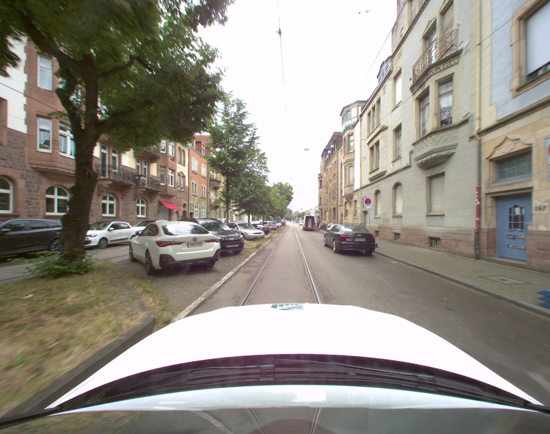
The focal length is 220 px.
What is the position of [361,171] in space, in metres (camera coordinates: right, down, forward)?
(8.59, -4.42, 21.49)

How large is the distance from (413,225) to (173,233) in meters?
12.2

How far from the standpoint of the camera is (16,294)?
4.24m

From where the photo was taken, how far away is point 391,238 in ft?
48.7

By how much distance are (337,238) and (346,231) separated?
0.52 metres

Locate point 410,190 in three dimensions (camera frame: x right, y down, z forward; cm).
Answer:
(793, -153, 1252)

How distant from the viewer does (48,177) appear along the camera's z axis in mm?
14386

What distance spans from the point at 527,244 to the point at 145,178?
26.5 meters

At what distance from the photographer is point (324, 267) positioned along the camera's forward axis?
23.7ft

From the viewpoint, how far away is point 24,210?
13.2m

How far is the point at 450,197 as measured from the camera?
364 inches

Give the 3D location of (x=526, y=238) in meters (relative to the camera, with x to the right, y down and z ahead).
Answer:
(7.37, 0.63, 6.06)

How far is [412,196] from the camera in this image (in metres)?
12.3

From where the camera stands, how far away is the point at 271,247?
1282 centimetres

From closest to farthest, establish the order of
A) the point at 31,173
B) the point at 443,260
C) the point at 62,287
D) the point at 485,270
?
the point at 62,287 < the point at 485,270 < the point at 443,260 < the point at 31,173

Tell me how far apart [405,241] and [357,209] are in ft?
33.0

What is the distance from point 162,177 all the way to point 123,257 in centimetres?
2211

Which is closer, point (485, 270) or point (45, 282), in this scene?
point (45, 282)

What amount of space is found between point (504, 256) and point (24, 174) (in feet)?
75.3

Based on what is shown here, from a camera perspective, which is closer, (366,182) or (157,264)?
(157,264)

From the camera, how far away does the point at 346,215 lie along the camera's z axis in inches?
1119

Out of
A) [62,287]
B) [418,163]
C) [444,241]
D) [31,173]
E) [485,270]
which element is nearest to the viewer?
[62,287]

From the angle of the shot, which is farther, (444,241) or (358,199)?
(358,199)
